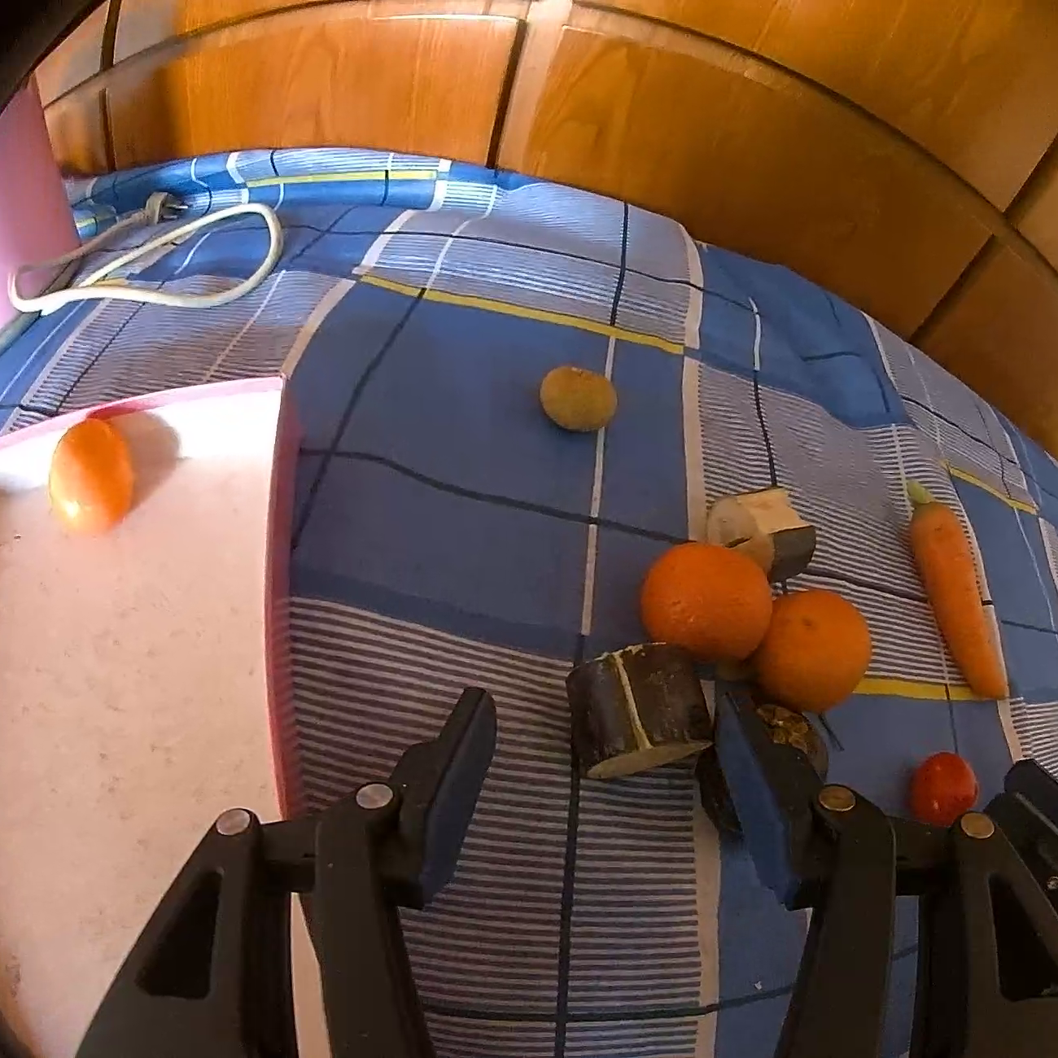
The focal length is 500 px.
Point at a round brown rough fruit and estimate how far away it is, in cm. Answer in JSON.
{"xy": [577, 398], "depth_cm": 18.1}
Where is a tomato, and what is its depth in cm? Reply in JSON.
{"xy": [943, 784], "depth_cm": 14.1}
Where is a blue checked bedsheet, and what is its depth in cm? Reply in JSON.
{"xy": [469, 541], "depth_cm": 15.4}
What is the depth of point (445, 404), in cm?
17.7
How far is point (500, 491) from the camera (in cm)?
16.7
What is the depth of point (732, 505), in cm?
16.7
